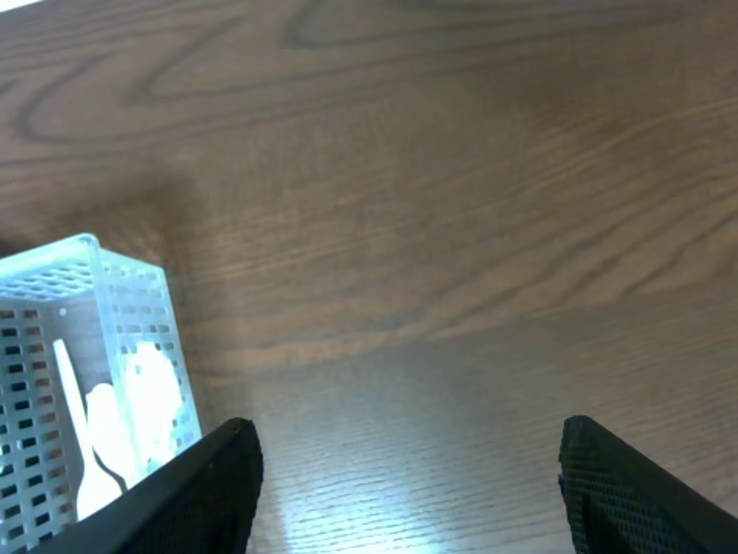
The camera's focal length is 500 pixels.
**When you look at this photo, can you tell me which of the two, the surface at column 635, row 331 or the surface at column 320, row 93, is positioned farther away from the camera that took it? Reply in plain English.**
I'd go with the surface at column 320, row 93.

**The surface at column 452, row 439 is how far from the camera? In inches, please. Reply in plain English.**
14.1 in or so.

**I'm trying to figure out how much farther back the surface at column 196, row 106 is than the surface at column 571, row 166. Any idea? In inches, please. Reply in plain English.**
2.2 in farther.

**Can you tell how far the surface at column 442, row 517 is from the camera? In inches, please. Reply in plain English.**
Maybe 13.9 in.

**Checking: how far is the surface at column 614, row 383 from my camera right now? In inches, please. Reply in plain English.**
I'd say 13.4 in.

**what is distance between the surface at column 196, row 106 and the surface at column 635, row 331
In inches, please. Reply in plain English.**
Roughly 15.0 in in a straight line.

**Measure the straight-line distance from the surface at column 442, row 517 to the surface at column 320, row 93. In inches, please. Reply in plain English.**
About 13.1 in apart.

